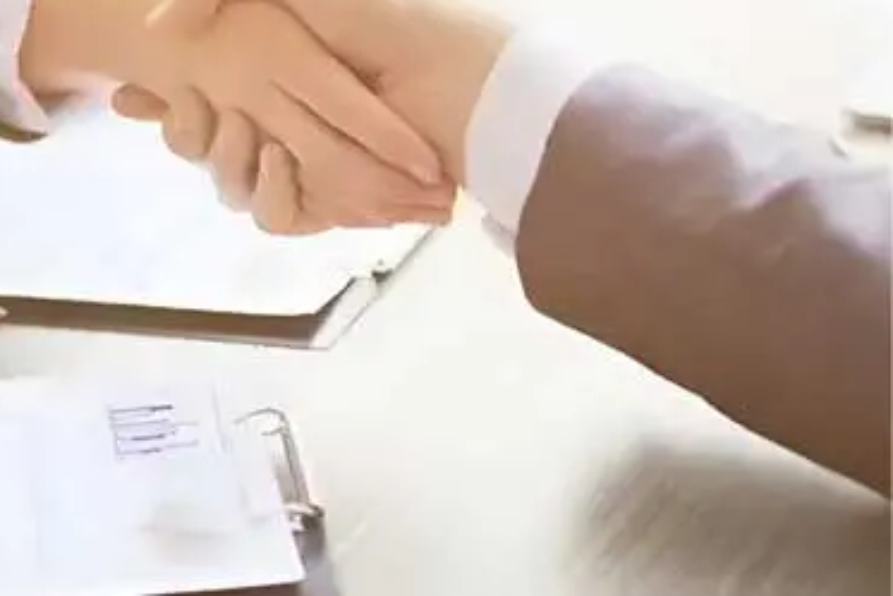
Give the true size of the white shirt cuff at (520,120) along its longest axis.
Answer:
Maybe 0.09 m.
